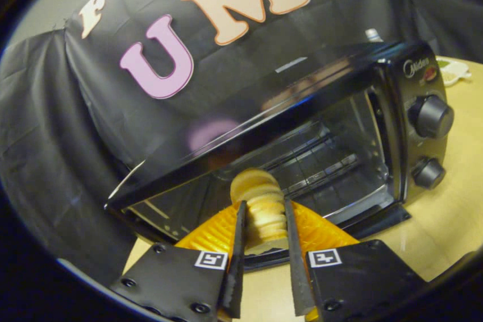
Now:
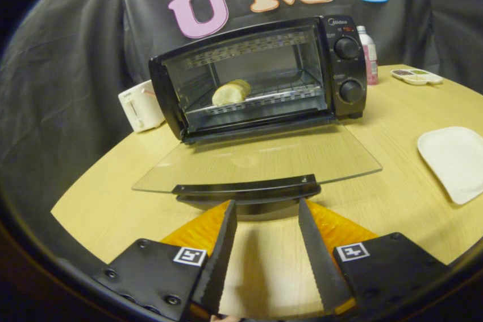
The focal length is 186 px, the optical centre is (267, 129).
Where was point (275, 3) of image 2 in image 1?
[243, 25]
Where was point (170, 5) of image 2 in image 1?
[122, 63]
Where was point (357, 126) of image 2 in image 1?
[428, 199]
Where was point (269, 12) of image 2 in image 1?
[240, 41]
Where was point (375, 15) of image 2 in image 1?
[361, 5]
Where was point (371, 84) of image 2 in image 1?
hidden
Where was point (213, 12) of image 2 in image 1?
[173, 59]
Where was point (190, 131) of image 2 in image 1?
hidden
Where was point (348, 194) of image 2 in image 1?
out of view
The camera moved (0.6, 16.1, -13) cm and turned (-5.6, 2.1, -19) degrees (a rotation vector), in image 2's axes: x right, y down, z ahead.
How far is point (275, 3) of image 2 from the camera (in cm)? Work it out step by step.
Same point in image 1: (243, 25)
Lens distortion: too large to triangulate
Estimated depth ≈ 58.1 cm
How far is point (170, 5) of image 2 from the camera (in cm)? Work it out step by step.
Same point in image 1: (122, 63)
Lens distortion: too large to triangulate
Estimated depth ≈ 59.8 cm
